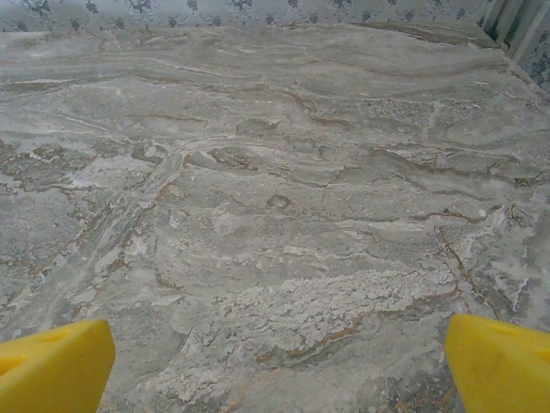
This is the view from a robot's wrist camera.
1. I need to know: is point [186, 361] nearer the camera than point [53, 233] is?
Yes
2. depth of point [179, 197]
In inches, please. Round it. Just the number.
8
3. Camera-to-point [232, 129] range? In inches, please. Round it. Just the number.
10
